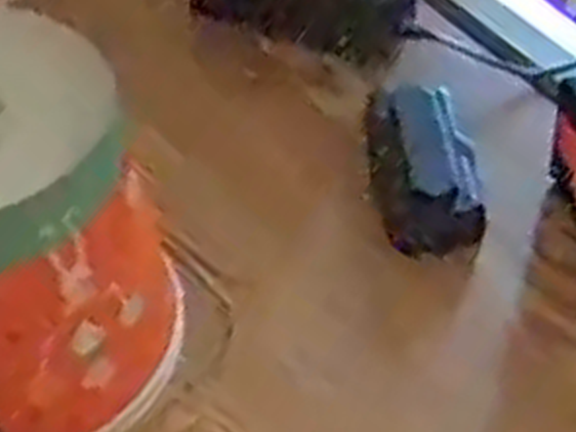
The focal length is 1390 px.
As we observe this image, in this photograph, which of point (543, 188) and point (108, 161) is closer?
point (108, 161)

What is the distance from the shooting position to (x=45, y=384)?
578 mm

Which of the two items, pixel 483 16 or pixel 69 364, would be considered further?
pixel 483 16

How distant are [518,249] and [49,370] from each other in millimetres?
245

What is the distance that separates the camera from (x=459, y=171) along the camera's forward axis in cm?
71.9

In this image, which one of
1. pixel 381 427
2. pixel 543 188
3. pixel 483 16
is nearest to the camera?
pixel 381 427

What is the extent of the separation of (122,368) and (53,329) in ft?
0.17

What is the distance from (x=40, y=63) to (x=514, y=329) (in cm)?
25.4

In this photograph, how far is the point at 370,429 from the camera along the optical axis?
0.63 metres

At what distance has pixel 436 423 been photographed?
2.071ft

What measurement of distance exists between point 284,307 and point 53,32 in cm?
17.7

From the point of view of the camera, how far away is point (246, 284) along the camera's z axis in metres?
0.69

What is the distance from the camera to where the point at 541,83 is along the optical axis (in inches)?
30.36

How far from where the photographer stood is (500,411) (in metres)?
0.63

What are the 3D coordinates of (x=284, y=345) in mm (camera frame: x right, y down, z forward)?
(-2, 62, 669)

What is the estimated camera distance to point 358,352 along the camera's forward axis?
2.182 feet

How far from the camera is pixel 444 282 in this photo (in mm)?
688

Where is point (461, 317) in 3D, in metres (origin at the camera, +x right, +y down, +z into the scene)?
(0.084, 0.049, 0.672)

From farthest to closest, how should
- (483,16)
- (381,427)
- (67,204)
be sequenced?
(483,16)
(381,427)
(67,204)

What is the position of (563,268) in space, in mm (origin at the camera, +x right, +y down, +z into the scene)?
(135, 26, 676)

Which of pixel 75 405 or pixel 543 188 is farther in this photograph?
pixel 543 188

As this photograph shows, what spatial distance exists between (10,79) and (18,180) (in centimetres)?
5.3

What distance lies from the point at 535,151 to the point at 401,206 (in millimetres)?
78
